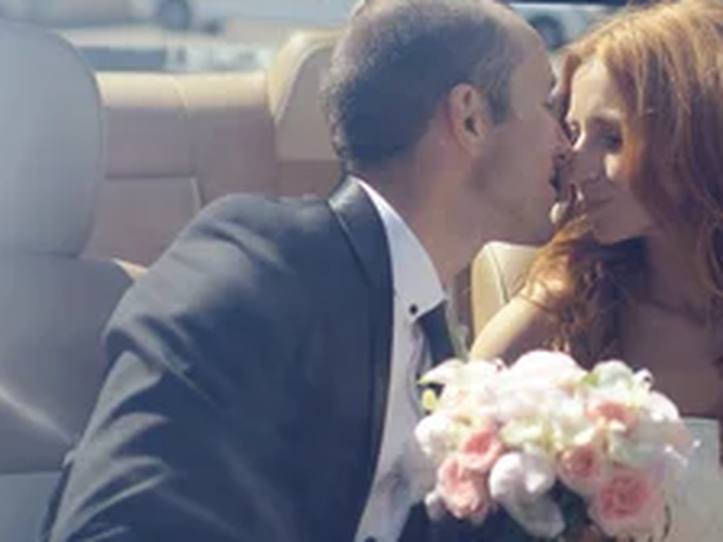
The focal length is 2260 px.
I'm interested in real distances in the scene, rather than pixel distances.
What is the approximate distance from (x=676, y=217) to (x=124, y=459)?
995 mm

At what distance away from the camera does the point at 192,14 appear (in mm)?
2446

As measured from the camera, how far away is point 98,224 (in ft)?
6.67

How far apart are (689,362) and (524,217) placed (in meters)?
0.39

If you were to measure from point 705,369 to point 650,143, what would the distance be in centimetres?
26

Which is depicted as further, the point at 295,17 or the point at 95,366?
the point at 295,17

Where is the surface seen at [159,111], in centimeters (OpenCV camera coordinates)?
(-22, -17, 246)

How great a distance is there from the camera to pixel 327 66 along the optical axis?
2118mm

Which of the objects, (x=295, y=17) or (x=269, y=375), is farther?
(x=295, y=17)

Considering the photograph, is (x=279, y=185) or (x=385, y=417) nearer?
(x=385, y=417)

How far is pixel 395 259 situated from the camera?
6.39 feet

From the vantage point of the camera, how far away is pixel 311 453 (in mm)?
1689

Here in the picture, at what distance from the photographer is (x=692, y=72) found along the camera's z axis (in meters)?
2.32

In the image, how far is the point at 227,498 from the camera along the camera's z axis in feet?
5.29

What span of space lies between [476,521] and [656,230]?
2.61 feet

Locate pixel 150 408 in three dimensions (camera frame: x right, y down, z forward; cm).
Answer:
(-15, 10, 168)

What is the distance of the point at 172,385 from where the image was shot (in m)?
1.69

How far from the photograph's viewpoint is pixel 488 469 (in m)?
1.78

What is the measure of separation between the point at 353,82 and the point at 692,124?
55cm

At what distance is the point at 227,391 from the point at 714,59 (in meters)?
0.82

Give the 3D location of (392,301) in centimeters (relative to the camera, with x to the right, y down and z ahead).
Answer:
(3, 3, 192)
